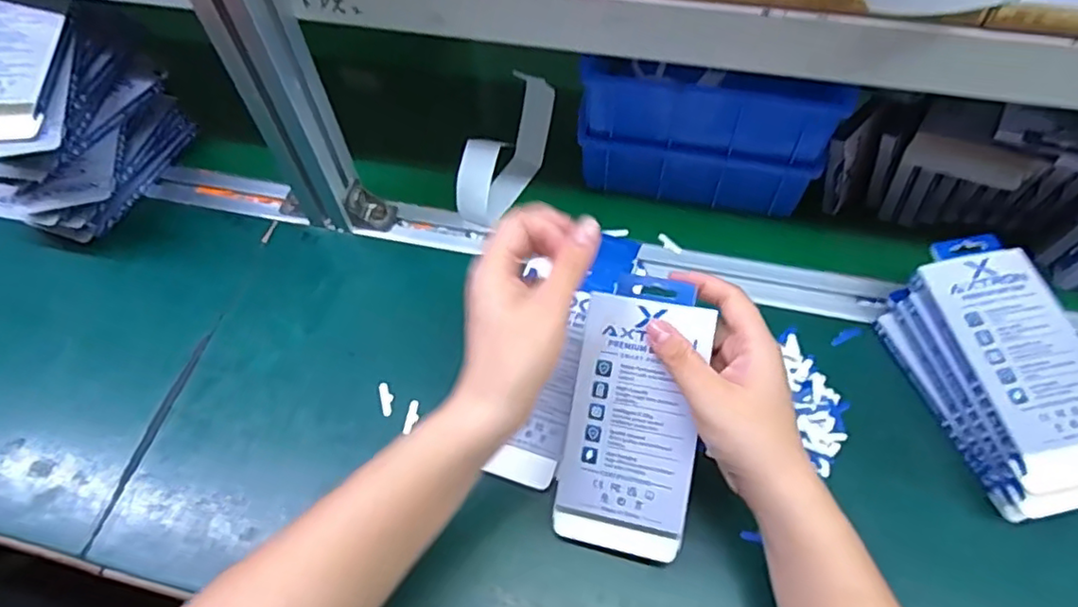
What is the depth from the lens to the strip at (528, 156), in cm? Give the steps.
Opposite edges: (551, 85), (460, 216)
True span across the view ≈ 14.1 cm
Span in the image = √((551 - 460)² + (216 - 85)²) = 160 px
Focal length ≈ 630 px
Distance = focal length × true span / span in the image = 630 × 14.1 / 160 = 55.5 cm
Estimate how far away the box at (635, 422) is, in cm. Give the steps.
Opposite edges: (673, 281), (629, 554)
True span across the view ≈ 17.0 cm
Span in the image = √((673 - 629)² + (554 - 281)²) = 277 px
Distance = focal length × true span / span in the image = 630 × 17.0 / 277 = 38.7 cm
